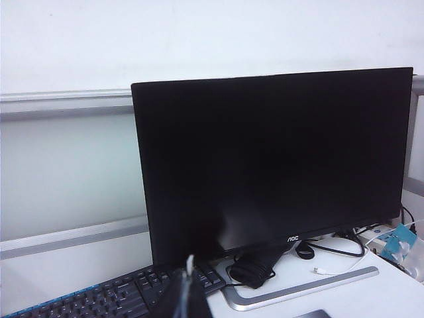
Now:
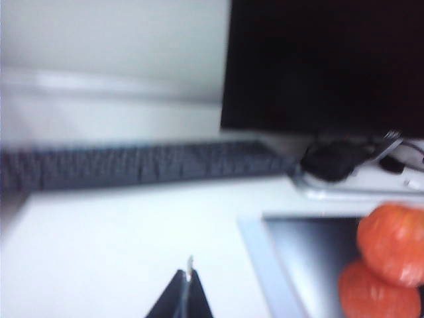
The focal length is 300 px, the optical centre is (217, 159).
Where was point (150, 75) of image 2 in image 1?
[88, 218]
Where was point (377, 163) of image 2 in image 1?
[294, 251]
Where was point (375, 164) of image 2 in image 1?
[292, 253]
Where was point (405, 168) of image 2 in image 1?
[316, 251]
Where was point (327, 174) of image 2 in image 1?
[252, 283]
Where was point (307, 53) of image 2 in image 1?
[208, 204]
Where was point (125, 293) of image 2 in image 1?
out of view
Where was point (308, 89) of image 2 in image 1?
[216, 227]
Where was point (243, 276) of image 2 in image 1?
out of view
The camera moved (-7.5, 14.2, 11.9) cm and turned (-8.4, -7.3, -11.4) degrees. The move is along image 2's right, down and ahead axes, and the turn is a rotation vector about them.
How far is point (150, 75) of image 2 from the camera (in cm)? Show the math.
Same point in image 1: (88, 218)
Lens distortion: small
Corrected for the turn = (88, 218) rotated by (8.4, 7.3, 11.4) degrees = (128, 151)
Disparity in y = 151 - 75 = 76 px
Pixels from centre = 151 - 159 = -8 px
Depth = (focal length * move down - pixels from centre * move ahead) / disparity = (300 * 14.2 - (-8) * 11.9) / 76 = (4260 - (-95.2)) / 76 = 4355.2 / 76 = 57.3 cm
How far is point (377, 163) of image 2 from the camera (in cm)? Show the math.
Same point in image 1: (294, 251)
Lens distortion: small
Corrected for the turn = (294, 251) rotated by (8.4, 7.3, 11.4) degrees = (317, 224)
Disparity in y = 224 - 163 = 61 px
Pixels from centre = 224 - 159 = 65 px
Depth = (focal length * move down - pixels from centre * move ahead) / disparity = (300 * 14.2 - 65 * 11.9) / 61 = (4260 - 773.5) / 61 = 3486.5 / 61 = 57.2 cm
